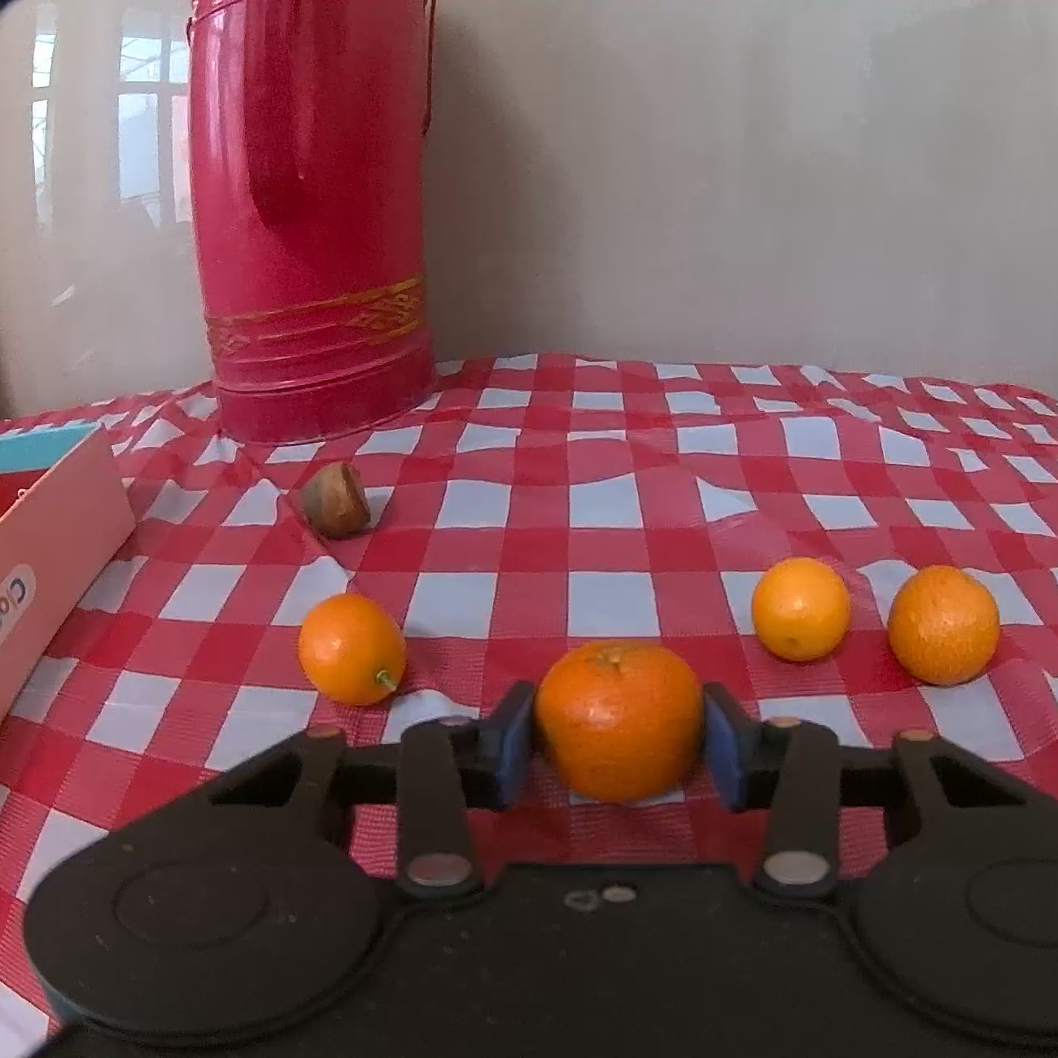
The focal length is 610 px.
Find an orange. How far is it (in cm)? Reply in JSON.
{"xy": [619, 710], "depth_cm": 11.6}
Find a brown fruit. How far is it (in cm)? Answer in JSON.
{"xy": [334, 504], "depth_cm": 22.1}
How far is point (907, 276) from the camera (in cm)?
41.3
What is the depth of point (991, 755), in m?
0.16
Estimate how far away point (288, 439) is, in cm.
30.4
